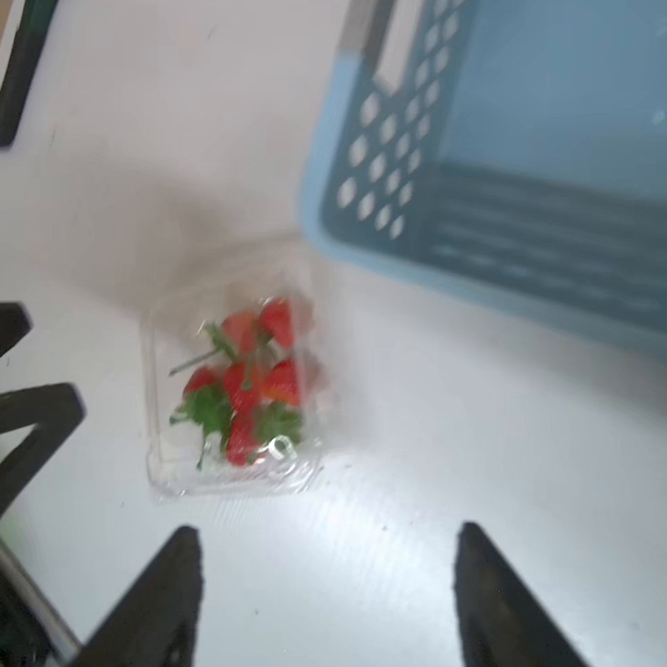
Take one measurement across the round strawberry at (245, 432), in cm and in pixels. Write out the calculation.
True size ≈ 2.8 cm
Edge pixels: (239, 465), (250, 413)
Apparent size = √((250 − 239)² + (465 − 413)²) = 53 px
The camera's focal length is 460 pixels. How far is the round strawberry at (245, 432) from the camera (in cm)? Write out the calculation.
Depth = focal length × true size ÷ apparent size = 460 × 2.8 ÷ 53 = 24.3 cm
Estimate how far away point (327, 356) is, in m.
0.234
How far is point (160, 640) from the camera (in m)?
0.074
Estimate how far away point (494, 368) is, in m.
0.196
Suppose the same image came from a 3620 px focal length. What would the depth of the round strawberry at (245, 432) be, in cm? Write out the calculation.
Depth = focal length × true size ÷ apparent size = 3620 × 2.8 ÷ 53 = 191.2 cm
